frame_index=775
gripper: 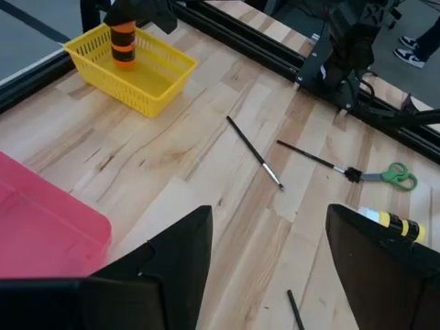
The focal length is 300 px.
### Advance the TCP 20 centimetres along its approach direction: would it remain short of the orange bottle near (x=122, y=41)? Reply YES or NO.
YES

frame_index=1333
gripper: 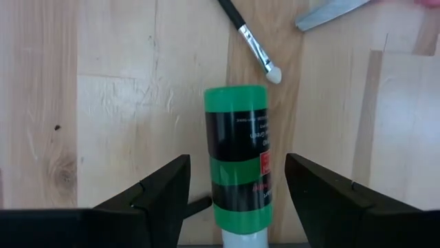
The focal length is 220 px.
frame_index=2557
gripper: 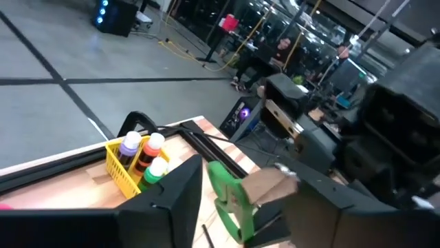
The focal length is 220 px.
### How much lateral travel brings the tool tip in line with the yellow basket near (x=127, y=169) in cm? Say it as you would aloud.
Left twenty centimetres

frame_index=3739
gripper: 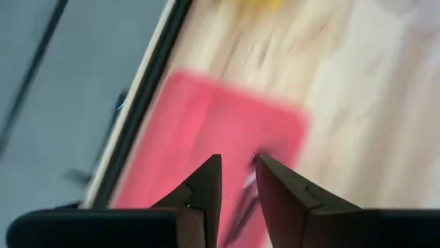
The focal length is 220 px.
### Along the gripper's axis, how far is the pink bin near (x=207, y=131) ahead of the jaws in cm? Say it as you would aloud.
Twenty-two centimetres

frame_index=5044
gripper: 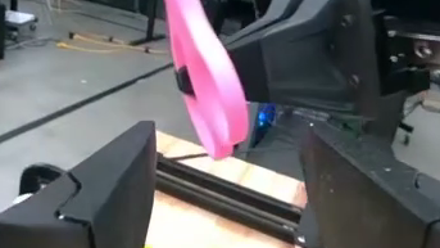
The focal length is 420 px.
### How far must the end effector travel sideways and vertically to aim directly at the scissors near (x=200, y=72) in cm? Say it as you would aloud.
Left one centimetre, then up one centimetre

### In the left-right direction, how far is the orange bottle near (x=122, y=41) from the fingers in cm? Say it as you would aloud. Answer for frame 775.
Left nineteen centimetres

